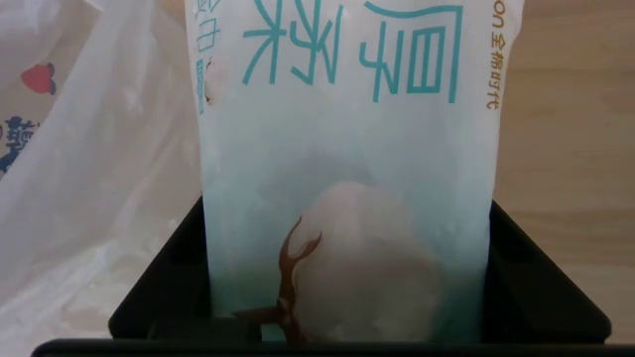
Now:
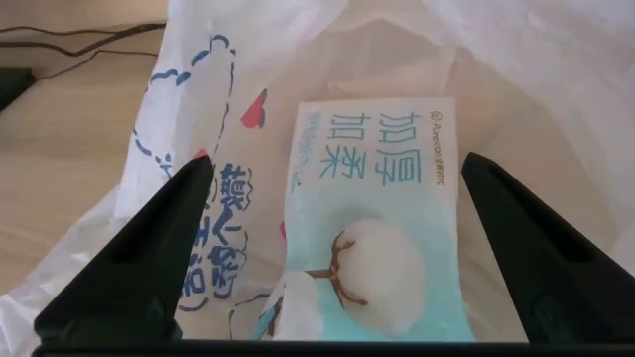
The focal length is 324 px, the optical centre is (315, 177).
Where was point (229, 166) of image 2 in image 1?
[17, 119]
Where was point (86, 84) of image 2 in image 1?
out of view
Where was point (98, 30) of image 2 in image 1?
out of view
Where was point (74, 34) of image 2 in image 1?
out of view
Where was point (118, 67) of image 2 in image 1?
out of view
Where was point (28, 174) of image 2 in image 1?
out of view
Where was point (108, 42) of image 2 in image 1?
out of view
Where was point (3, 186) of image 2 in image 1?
out of view
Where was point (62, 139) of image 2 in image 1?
out of view
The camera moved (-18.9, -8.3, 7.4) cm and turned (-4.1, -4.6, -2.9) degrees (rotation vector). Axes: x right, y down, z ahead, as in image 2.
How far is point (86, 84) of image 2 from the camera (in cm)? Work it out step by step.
In image 1: out of view, so can't triangulate
Depth by eye: about 43.7 cm
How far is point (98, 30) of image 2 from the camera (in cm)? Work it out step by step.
In image 1: out of view, so can't triangulate
Depth by eye: about 50.5 cm
